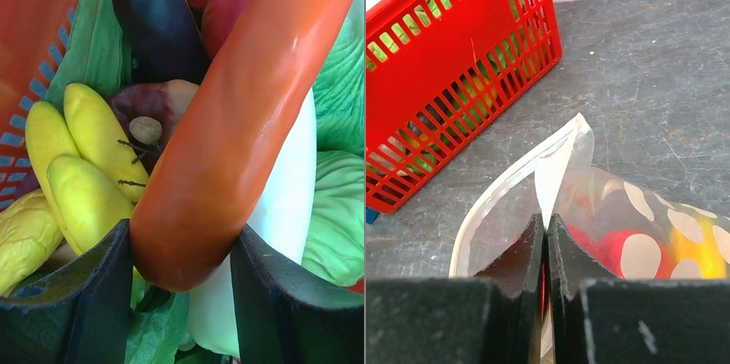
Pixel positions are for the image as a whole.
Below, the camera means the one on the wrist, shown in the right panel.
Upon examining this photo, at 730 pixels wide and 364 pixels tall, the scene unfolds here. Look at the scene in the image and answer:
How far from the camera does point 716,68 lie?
17.31 inches

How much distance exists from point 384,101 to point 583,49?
1.080 ft

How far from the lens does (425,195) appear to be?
0.494 metres

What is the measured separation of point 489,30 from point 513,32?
42mm

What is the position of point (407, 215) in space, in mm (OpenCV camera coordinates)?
(-208, 50, 485)

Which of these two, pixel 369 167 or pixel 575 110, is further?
pixel 575 110

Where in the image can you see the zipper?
(483, 200)

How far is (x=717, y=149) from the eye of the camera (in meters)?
0.378

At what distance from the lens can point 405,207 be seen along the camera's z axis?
49.5 cm

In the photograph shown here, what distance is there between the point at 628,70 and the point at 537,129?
16.2cm

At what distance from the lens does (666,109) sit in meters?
0.432

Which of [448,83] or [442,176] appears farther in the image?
[442,176]

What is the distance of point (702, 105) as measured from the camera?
0.416m

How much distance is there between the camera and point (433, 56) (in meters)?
0.389

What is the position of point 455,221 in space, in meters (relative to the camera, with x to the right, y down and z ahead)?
(-0.127, 0.055, 0.450)

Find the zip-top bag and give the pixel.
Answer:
(684,235)

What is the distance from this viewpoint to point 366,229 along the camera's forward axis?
1.634 feet

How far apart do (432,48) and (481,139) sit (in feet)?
0.543

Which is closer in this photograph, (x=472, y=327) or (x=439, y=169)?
(x=472, y=327)
